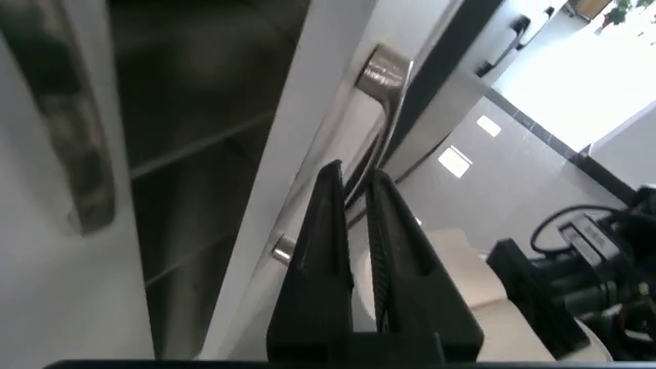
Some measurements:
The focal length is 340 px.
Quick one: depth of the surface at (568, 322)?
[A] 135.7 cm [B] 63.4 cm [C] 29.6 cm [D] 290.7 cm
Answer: C
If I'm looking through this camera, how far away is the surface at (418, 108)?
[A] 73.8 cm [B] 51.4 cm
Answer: B
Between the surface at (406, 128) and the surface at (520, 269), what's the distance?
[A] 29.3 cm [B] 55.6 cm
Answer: A
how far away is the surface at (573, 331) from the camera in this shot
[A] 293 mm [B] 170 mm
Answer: A
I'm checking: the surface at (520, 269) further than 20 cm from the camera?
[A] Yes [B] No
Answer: A
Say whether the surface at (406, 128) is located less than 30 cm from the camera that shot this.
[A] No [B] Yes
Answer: A
